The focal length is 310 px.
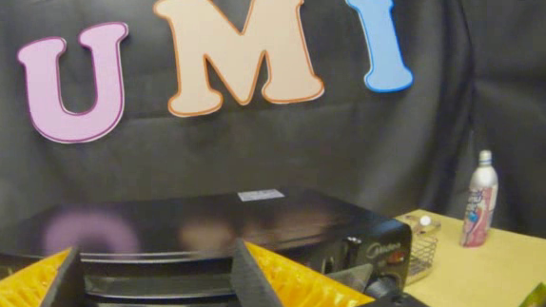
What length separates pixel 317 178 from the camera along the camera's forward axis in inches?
28.69

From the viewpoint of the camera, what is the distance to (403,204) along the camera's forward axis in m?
0.798

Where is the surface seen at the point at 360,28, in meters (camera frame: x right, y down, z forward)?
(0.255, -0.350, 0.735)

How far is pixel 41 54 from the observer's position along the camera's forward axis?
569mm

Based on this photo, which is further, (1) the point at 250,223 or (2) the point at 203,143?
(2) the point at 203,143

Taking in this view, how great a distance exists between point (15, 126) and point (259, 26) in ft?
2.187

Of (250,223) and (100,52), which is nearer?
(250,223)

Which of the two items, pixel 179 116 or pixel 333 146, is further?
pixel 333 146

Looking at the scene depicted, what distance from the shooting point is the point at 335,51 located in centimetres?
71.9

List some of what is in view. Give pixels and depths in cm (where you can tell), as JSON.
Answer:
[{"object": "glossy black toaster oven", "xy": [182, 252], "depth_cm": 19.1}, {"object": "small wire basket", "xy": [423, 252]}]

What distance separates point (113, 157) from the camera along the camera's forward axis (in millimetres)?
628

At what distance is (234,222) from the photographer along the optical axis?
25.8 centimetres

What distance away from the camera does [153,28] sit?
0.623m

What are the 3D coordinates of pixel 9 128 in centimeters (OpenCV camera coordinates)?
(-63.3, -6.2, 56.1)

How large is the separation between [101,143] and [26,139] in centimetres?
20.9

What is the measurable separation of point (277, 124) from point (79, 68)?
487 millimetres

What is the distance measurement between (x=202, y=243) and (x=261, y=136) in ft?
1.630

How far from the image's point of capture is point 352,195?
0.755 m
